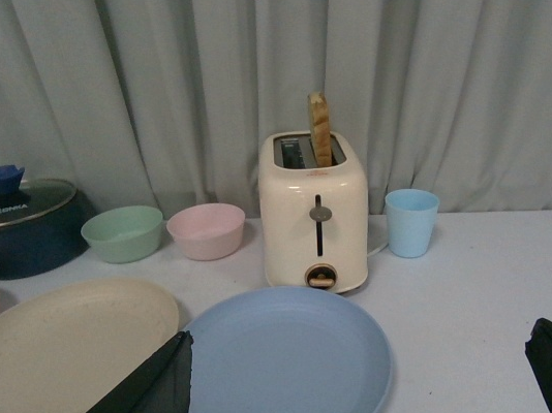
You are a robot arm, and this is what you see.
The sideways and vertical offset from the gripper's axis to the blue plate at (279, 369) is 4 cm to the left and 26 cm down.
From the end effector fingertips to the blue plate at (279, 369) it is 35 cm.
